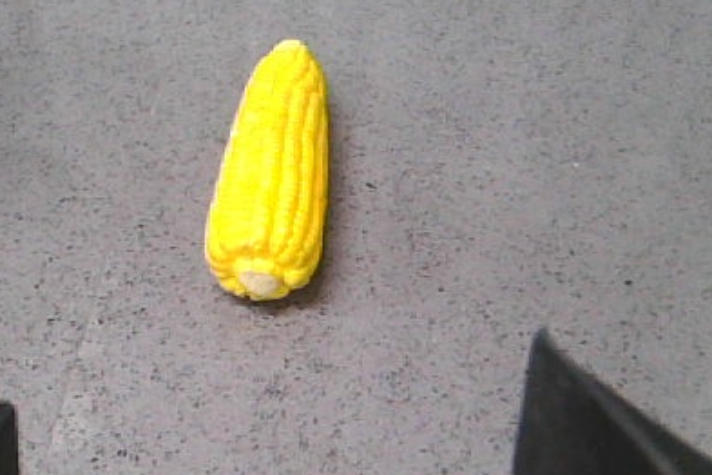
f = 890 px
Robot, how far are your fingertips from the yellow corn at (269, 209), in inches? From the fingertips, the distance to the yellow corn at (269, 209) comes to 10.3 inches.
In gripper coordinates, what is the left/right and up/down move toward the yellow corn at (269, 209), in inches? The alignment correction needed for the yellow corn at (269, 209) in gripper coordinates is 0.2 inches right and 2.7 inches down.
